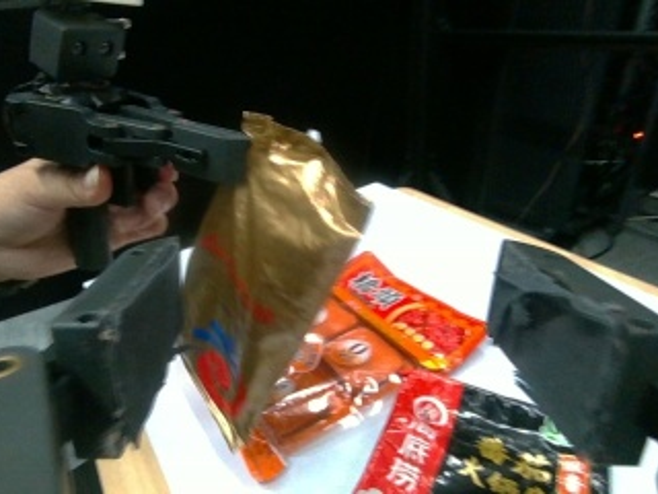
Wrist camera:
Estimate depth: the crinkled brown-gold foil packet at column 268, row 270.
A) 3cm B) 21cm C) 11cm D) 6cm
B) 21cm
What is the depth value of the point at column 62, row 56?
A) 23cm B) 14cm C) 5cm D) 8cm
A) 23cm
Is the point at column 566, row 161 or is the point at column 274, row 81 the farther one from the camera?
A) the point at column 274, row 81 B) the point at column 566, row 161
B) the point at column 566, row 161
